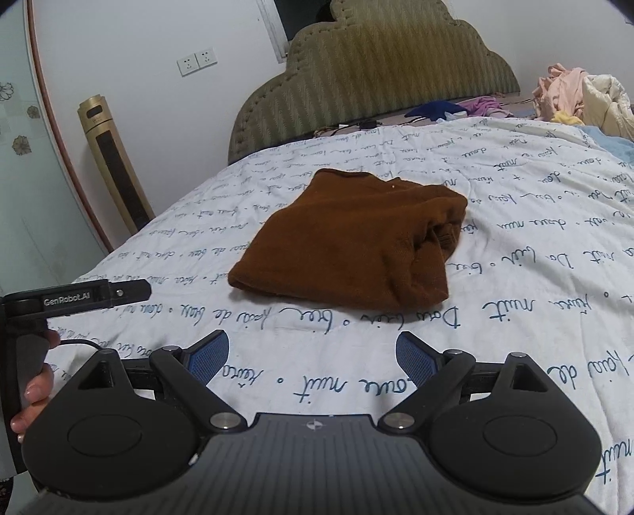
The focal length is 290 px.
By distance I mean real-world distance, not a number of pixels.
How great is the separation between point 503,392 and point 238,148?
1.369 metres

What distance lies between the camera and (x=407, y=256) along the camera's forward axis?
10.08 inches

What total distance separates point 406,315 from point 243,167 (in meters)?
0.681

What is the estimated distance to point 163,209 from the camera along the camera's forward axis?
1267mm

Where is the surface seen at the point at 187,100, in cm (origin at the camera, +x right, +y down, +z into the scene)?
(-59.2, -74.6, 108.5)

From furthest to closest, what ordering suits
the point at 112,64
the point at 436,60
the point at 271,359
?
the point at 436,60 > the point at 112,64 > the point at 271,359

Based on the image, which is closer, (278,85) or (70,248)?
(70,248)

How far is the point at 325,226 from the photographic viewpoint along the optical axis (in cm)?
30.2

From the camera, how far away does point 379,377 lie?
0.197 metres

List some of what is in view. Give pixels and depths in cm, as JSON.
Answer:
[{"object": "brown garment", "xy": [348, 245], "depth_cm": 28.1}, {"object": "headboard", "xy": [376, 71], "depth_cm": 127.3}]

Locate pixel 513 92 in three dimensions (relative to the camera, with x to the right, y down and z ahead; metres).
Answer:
(1.496, -1.346, 1.616)

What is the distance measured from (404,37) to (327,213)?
157.4 cm

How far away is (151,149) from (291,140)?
662 mm

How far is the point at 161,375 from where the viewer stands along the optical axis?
7.4 centimetres

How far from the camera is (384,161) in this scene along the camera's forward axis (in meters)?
0.573

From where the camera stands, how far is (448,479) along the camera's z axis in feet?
0.131

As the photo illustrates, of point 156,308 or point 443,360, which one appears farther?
point 156,308

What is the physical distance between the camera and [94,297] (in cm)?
15.8
